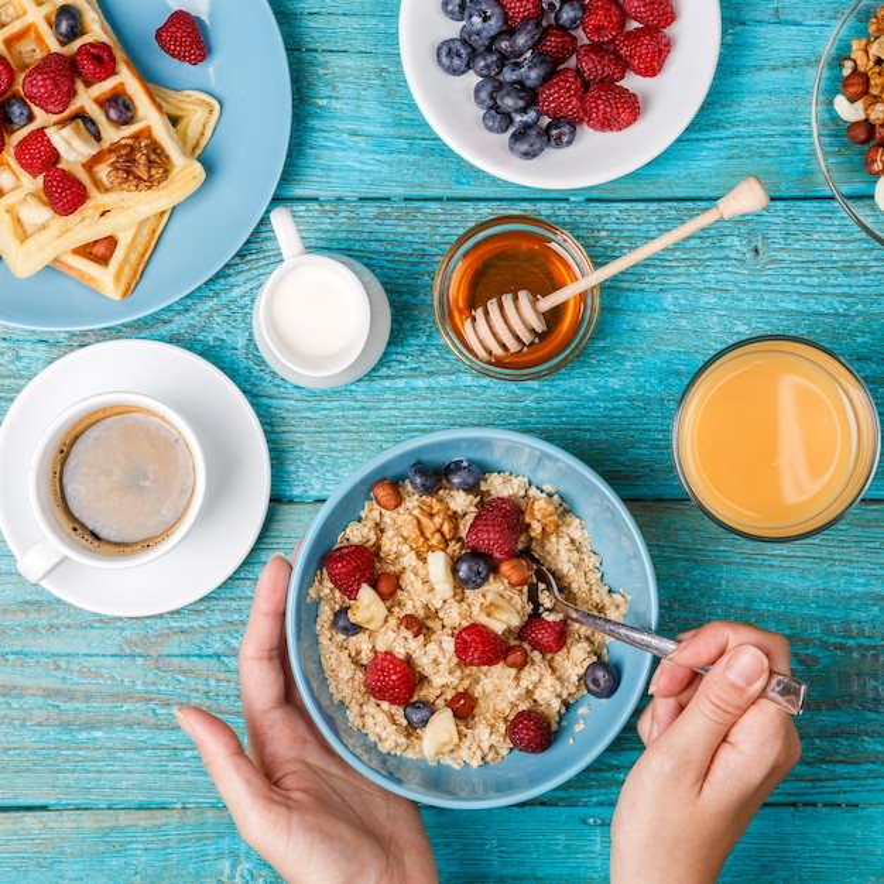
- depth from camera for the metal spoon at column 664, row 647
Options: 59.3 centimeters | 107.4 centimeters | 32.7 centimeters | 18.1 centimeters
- 59.3 centimeters
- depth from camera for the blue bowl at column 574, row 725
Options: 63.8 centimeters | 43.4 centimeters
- 63.8 centimeters
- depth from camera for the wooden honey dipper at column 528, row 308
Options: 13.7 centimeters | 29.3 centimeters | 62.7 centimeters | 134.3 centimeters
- 62.7 centimeters
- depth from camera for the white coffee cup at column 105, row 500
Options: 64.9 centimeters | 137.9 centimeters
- 64.9 centimeters
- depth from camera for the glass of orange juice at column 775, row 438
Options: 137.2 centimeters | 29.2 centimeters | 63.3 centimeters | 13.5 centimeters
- 63.3 centimeters
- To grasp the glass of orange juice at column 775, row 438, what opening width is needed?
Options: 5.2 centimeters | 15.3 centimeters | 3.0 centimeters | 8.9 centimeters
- 8.9 centimeters
